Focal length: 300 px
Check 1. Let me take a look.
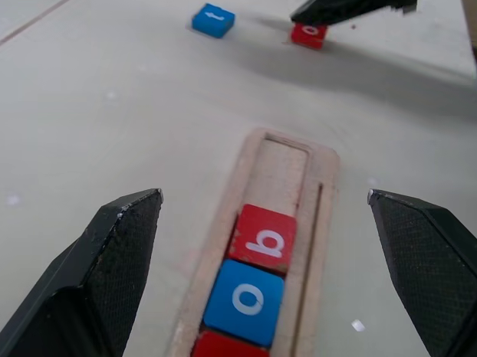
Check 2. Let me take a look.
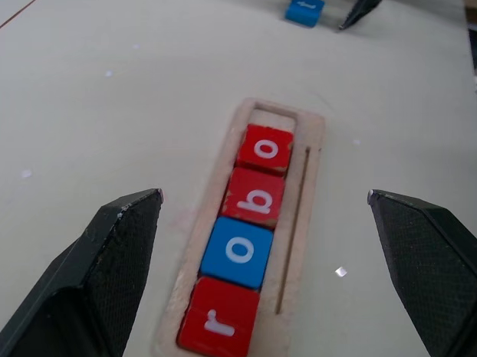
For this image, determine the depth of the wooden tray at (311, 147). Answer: 20.2 cm.
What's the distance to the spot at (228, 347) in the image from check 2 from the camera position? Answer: 13.3 cm.
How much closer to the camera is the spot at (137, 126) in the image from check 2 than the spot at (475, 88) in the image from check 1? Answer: 8.3 cm.
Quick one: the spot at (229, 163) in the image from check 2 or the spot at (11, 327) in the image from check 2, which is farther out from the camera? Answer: The spot at (229, 163) in the image from check 2.
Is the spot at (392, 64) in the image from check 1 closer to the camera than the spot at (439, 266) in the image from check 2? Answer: No.
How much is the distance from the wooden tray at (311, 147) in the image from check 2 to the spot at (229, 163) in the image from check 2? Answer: 5.7 cm.
